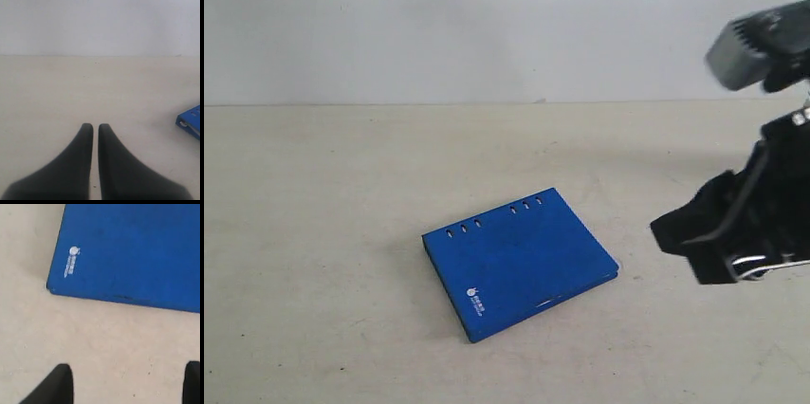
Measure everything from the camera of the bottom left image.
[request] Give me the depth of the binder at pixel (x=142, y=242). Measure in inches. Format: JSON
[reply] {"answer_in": 14.0}
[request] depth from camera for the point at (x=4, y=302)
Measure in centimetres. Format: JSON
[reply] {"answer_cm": 38.9}
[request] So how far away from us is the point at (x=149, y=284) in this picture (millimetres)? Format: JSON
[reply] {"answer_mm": 342}
